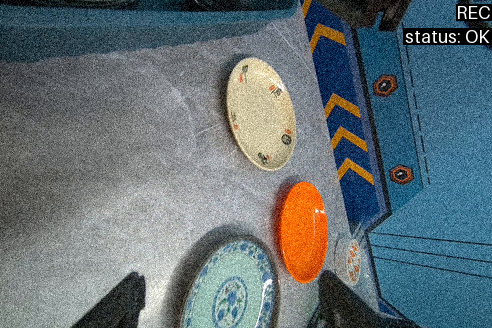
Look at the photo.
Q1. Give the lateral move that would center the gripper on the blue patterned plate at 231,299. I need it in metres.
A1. 0.002 meters right.

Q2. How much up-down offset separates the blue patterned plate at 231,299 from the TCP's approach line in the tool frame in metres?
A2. 0.143 meters down.

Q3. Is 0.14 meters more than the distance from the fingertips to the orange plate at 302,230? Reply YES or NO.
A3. NO.

